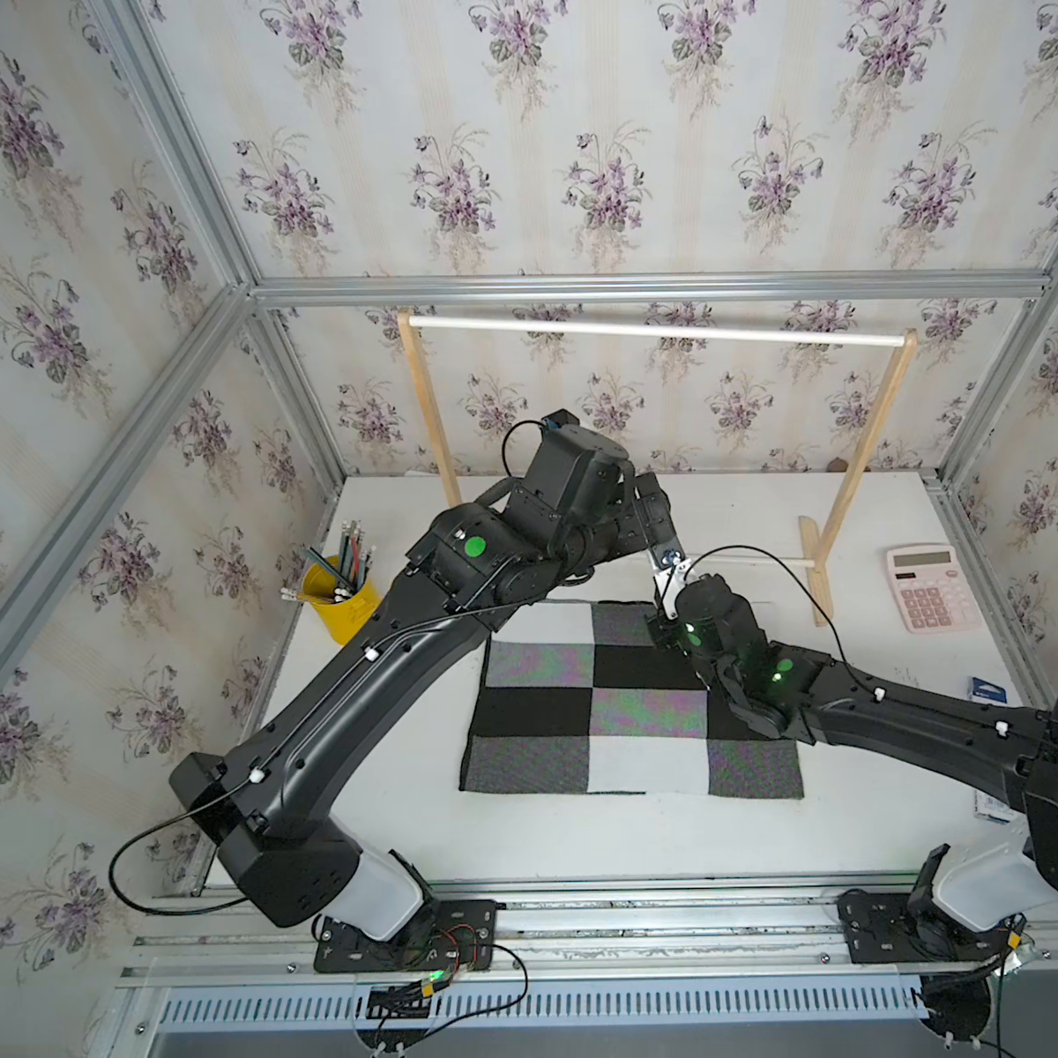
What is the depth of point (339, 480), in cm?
124.1
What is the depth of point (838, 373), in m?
1.118
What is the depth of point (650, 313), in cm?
103.9
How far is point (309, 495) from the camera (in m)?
1.187
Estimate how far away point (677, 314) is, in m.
1.042
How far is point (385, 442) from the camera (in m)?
1.220
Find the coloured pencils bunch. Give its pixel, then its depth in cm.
(346, 579), 95.7 cm
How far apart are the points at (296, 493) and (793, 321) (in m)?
0.907
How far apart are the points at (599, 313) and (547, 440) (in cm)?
63.1
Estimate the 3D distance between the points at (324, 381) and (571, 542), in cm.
82.2
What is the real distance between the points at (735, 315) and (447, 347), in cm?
48.1
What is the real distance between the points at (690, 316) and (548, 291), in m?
0.234
